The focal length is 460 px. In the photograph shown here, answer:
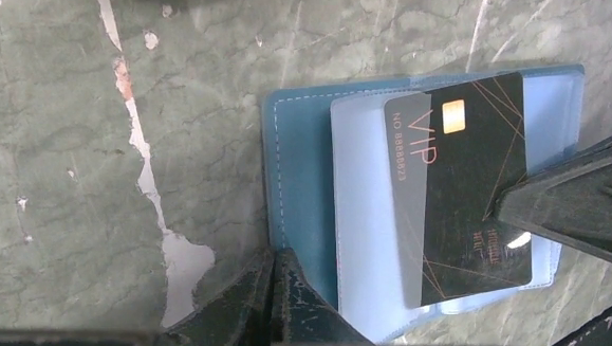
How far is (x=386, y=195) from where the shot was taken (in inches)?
6.25

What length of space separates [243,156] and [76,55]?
52 mm

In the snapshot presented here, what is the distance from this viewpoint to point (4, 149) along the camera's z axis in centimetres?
10.7

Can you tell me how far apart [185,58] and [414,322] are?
13.4 cm

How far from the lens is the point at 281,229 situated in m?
0.149

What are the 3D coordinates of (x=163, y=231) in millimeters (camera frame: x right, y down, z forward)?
(-41, 17, 131)

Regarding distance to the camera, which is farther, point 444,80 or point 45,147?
point 444,80

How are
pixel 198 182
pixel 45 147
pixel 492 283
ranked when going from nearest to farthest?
pixel 45 147, pixel 198 182, pixel 492 283

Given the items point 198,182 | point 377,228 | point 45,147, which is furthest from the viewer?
point 377,228

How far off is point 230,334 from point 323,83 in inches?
3.66

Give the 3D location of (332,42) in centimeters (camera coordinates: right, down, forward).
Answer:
(0.8, -4.1, 14.7)

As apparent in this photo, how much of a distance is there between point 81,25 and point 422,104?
0.106 m

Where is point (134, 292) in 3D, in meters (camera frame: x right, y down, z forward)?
(-0.050, 0.035, 0.130)

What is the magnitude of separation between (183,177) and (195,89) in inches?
0.98

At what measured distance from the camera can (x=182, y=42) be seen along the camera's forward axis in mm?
124

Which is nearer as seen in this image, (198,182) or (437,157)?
(198,182)

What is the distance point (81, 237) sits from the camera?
120 millimetres

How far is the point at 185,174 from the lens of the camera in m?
0.131

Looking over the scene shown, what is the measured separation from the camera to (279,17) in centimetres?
13.6

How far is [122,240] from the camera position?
0.125 m

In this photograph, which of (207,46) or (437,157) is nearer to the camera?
(207,46)

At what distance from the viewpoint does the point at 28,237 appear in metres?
0.113

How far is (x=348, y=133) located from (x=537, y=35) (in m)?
0.108
